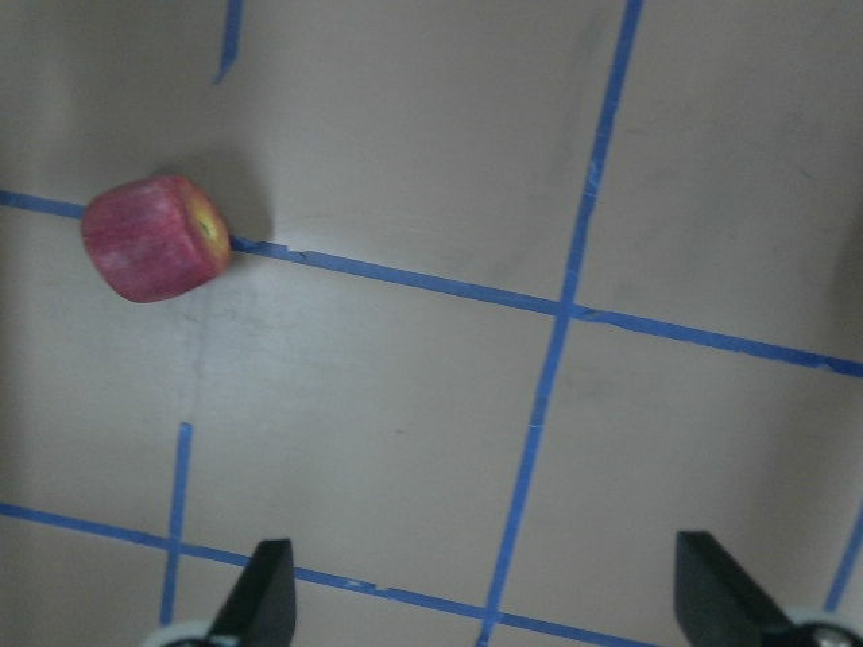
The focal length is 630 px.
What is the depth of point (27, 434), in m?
0.466
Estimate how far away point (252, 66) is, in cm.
39.9
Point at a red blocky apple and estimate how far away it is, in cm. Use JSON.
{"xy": [154, 232], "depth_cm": 36.3}
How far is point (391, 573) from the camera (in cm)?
46.9
